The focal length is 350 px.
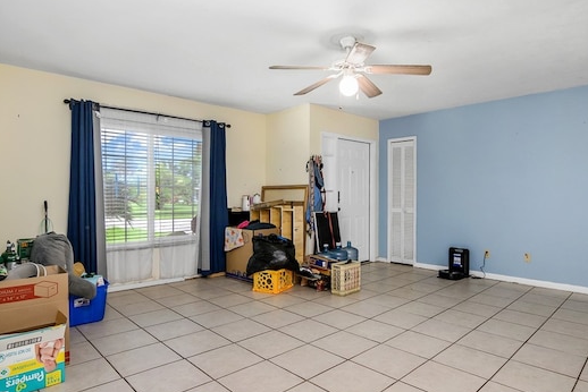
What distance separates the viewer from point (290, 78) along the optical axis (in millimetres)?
4209

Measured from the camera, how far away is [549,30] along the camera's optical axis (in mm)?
2797

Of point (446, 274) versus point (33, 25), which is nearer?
point (33, 25)

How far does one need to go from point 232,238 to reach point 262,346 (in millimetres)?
2569

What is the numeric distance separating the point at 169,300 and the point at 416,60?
12.7 ft

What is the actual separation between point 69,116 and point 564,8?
5.06m

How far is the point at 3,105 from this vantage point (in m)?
3.96

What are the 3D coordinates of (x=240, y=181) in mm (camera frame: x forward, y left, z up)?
(5864, 873, 238)

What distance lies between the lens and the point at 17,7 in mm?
2762

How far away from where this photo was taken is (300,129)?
5537 millimetres

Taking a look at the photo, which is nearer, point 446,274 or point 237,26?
point 237,26

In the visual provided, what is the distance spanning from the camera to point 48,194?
13.8 feet

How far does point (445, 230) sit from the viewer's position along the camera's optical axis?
18.2 feet

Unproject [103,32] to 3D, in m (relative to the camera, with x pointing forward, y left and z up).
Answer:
(3.14, 1.63, 1.42)

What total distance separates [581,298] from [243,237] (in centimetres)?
442

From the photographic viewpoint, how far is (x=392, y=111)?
18.8 ft

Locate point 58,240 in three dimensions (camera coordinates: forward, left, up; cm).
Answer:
(366, 232, -44)

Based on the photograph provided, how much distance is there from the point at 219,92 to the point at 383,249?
3.96 m

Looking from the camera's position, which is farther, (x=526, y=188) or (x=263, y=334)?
(x=526, y=188)

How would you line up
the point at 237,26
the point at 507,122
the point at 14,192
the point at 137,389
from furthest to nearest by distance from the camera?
the point at 507,122 → the point at 14,192 → the point at 237,26 → the point at 137,389

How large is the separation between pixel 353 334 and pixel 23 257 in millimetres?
3356

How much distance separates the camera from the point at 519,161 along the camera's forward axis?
4.75 m

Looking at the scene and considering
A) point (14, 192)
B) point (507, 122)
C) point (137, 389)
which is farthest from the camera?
point (507, 122)
